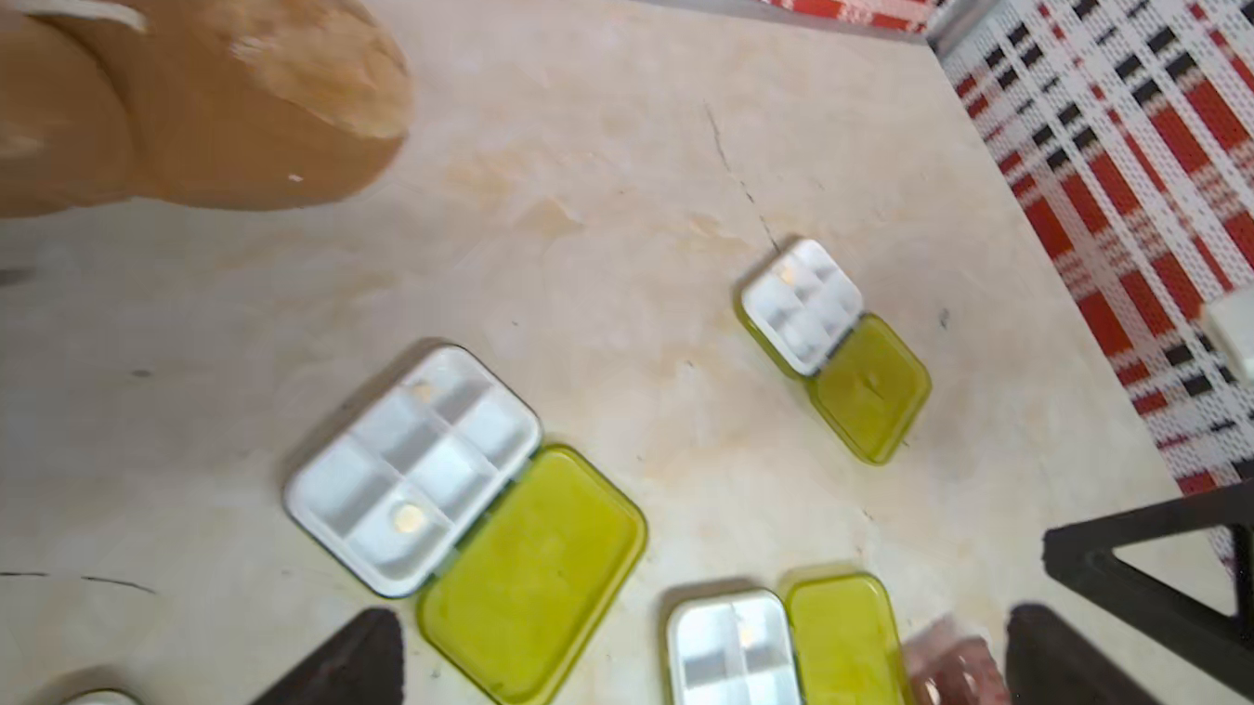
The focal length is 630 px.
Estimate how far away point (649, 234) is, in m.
0.415
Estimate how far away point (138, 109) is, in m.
0.226
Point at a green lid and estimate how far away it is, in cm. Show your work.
Pixel: (514, 607)
Endpoints: (477, 529), (596, 625)
Size in pixels = sqrt((596 - 477)**2 + (625 - 529)**2) = 153 px
Physical size ~ 7.0 cm
Depth = focal length * physical size / size in pixels = 630 * 7.0 / 153 = 28.8 cm
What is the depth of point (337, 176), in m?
0.279
